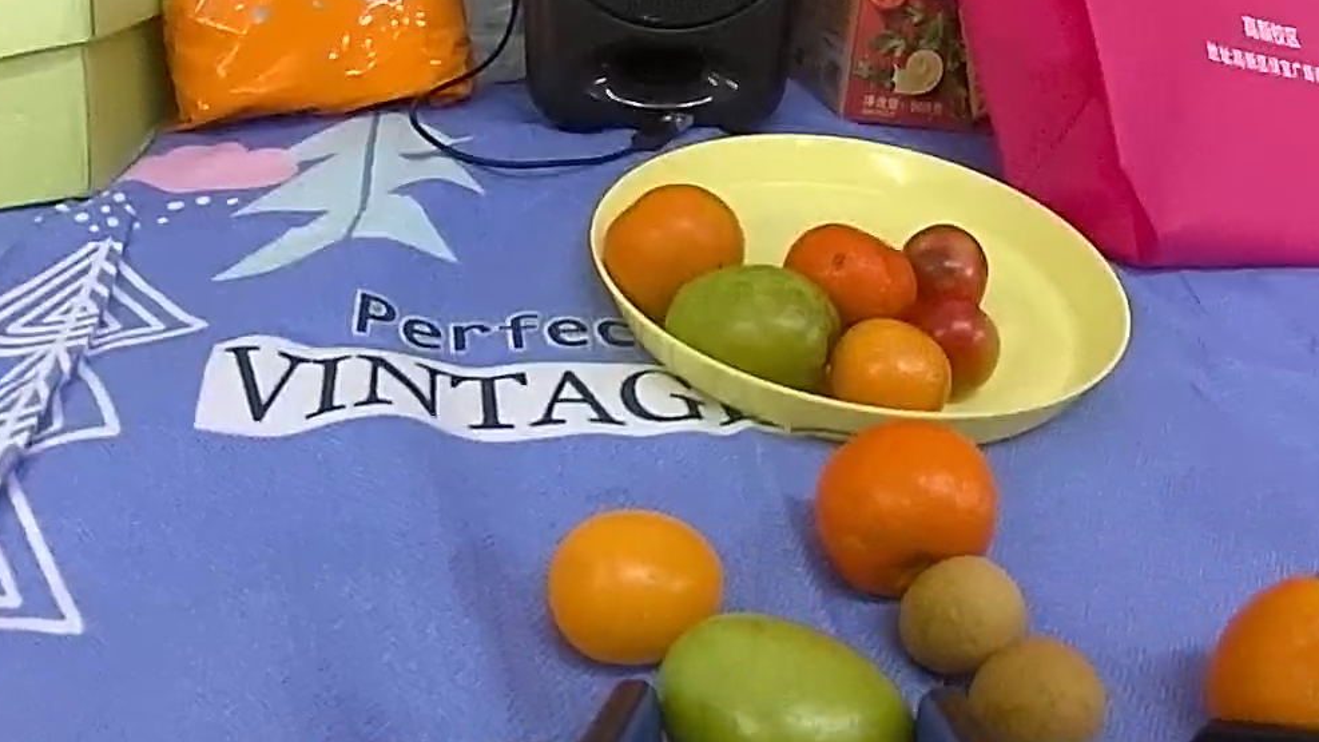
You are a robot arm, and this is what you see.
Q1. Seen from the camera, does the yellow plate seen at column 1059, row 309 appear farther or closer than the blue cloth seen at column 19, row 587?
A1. farther

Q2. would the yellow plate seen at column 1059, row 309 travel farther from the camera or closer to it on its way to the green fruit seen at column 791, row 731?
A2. closer

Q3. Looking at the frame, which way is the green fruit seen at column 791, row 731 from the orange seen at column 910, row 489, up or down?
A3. down

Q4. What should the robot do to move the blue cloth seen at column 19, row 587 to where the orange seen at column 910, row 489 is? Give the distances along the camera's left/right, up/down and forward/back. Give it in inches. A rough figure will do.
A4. 8 right, 1 up, 1 forward

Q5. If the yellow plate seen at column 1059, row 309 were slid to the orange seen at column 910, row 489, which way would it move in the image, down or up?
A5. down

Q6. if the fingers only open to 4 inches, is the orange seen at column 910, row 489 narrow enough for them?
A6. Yes.

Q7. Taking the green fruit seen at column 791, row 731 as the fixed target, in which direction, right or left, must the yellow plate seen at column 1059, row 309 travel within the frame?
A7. left

